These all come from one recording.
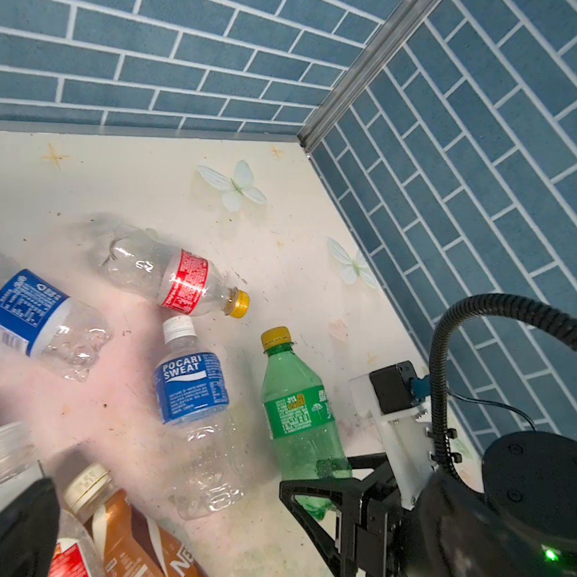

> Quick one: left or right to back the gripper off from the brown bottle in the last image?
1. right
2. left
1.
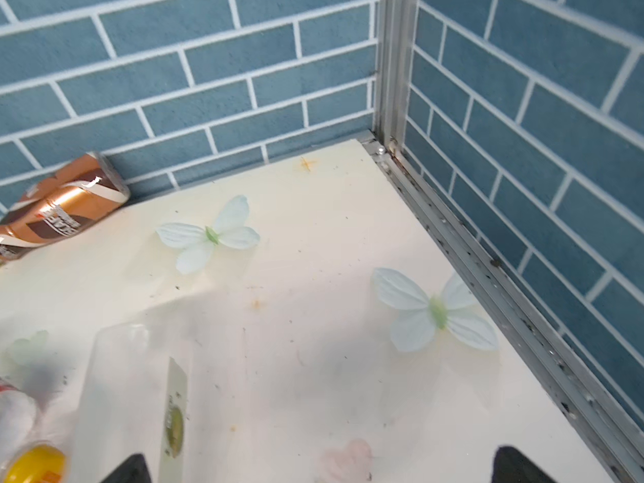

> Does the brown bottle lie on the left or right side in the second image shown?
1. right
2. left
2.
